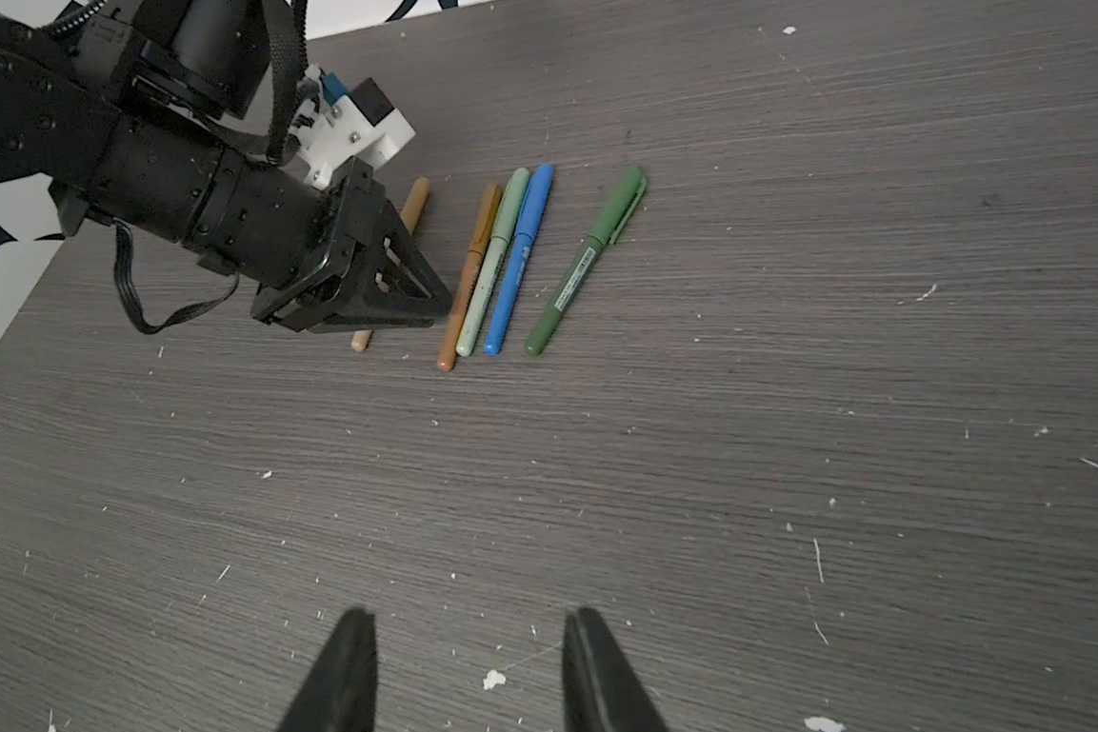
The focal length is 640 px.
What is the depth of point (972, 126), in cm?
35.6
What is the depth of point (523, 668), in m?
0.30
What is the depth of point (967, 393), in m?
0.29
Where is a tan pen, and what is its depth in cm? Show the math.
Position in the image: (490, 197)
Opposite edges: (443, 370), (496, 183)
Apparent size = √((496 - 443)² + (370 - 183)²) = 194 px
True size ≈ 13.4 cm
Distance = focal length · true size / apparent size = 640 · 13.4 / 194 = 44.2 cm
